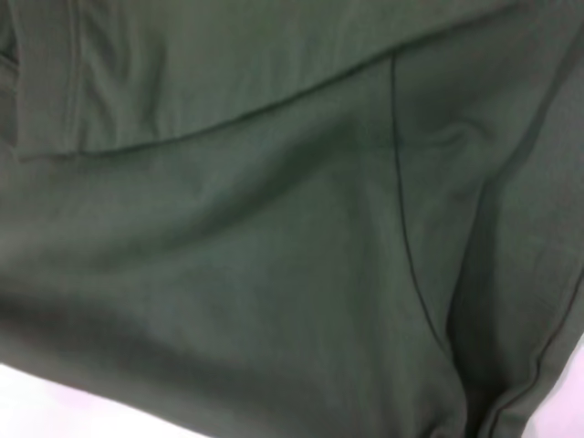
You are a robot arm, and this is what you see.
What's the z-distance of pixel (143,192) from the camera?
21.6 centimetres
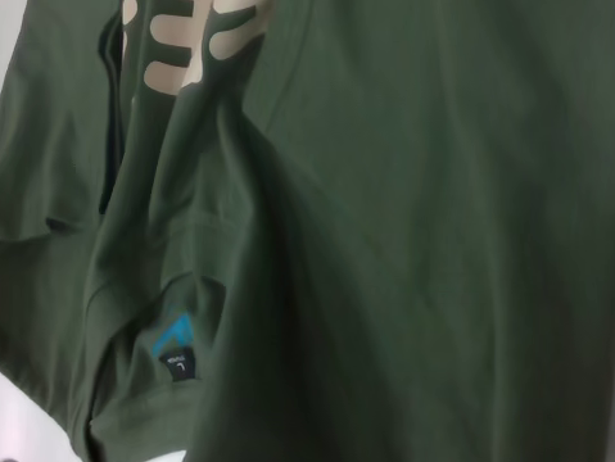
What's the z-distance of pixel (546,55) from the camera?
20.9 centimetres
